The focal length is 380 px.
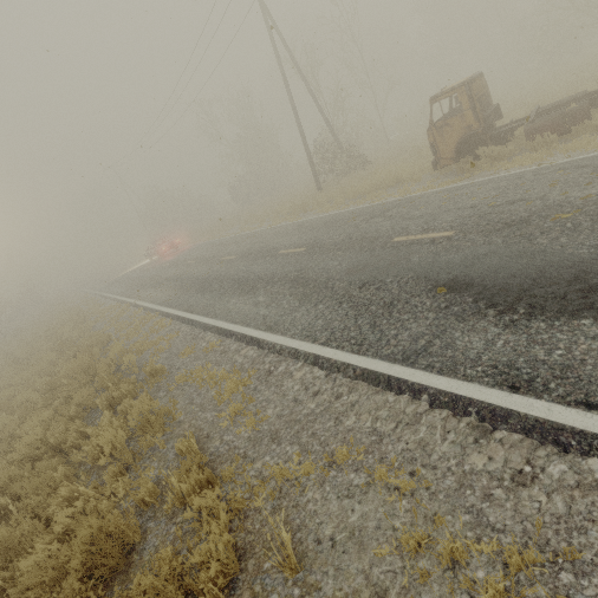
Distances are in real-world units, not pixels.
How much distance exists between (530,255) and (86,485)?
7.54m

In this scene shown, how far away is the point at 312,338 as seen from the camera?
6.37m

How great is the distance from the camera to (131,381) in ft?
28.1

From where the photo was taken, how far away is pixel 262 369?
6.56 m

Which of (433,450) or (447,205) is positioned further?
(447,205)

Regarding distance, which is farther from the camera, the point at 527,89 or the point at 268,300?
the point at 527,89

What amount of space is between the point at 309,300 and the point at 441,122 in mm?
8099

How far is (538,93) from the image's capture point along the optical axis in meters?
17.8

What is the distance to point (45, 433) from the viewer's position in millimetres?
8029

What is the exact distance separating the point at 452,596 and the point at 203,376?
5.61 m

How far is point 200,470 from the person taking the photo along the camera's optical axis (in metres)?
4.52

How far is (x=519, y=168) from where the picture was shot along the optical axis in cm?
995

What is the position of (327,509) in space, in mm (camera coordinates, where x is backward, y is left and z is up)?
(-3613, -265, -1957)

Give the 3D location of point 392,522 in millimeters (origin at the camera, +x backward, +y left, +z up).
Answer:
(-3234, -775, -1850)

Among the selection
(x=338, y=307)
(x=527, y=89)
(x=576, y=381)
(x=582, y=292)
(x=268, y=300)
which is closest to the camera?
(x=576, y=381)

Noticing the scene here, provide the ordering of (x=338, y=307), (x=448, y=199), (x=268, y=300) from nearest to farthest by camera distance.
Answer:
(x=338, y=307) → (x=268, y=300) → (x=448, y=199)

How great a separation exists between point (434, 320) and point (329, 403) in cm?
179

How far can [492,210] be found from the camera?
746 centimetres

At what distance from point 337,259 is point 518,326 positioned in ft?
17.3

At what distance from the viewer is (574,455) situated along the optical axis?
3016mm

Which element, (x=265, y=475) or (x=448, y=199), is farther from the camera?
(x=448, y=199)

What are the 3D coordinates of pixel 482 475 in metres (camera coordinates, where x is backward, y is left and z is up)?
(-3.24, -1.52, -1.46)
